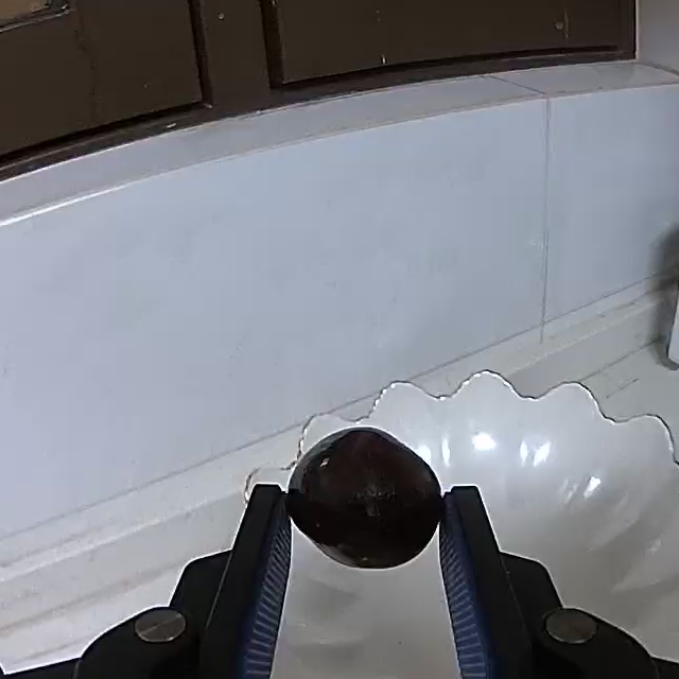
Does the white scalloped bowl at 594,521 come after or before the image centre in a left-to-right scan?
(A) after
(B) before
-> (A)
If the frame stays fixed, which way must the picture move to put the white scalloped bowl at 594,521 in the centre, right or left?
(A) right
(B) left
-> (B)
